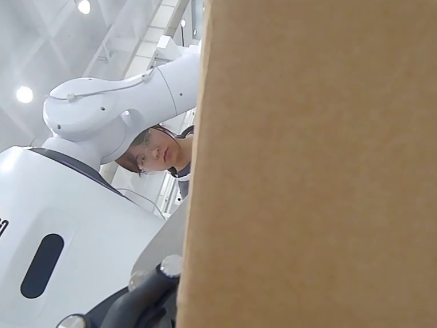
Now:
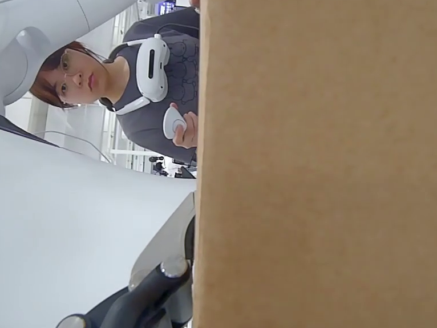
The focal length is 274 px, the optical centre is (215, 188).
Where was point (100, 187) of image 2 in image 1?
hidden
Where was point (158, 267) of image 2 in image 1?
on the gripper
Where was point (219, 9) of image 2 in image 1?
moved
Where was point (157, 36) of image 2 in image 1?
hidden
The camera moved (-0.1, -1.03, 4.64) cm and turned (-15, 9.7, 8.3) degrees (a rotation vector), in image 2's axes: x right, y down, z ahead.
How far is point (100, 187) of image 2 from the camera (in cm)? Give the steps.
Same point in image 1: hidden, so can't triangulate
Estimated depth ≈ 30.9 cm
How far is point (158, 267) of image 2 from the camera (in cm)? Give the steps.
Same point in image 1: it moves with the camera, so can't triangulate
Estimated depth ≈ 8.1 cm
